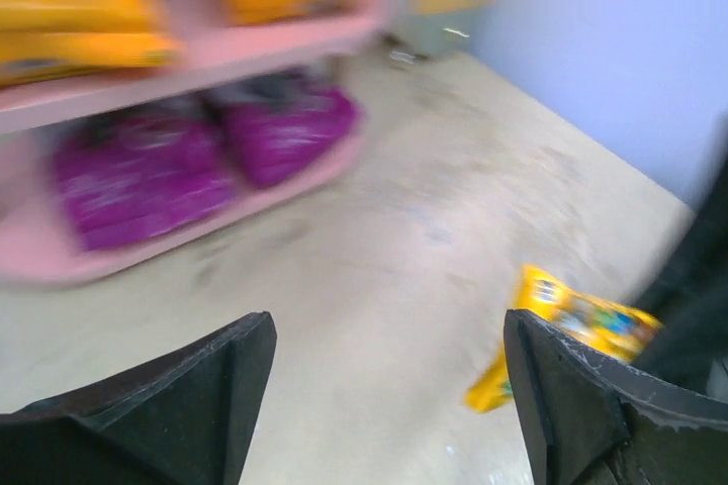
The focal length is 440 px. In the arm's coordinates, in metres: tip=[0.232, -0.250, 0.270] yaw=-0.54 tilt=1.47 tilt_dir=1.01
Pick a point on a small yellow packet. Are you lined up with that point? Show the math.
Small yellow packet: at (616, 328)
Where the gripper would land if lowered straight down: (329, 462)
Error right in the image ≈ 0.107 m
Error up in the image ≈ 0.018 m
Image right, in the arm's axes = (cos(yaw), sin(yaw)) = (cos(-0.54), sin(-0.54)) = (0.858, -0.514)
Image up, in the arm's axes = (-sin(yaw), cos(yaw)) = (0.514, 0.858)
Move = error right × image right + error up × image up = 0.107 × (0.858, -0.514) + 0.018 × (0.514, 0.858) = (0.101, -0.040) m
Target = tip + move = (0.232, -0.250) + (0.101, -0.040) = (0.333, -0.290) m
Length of the move = √(0.101² + (-0.040)²) = 0.109 m
Lined up (within 0.02 m)? 0.109 ≥ 0.02, so no
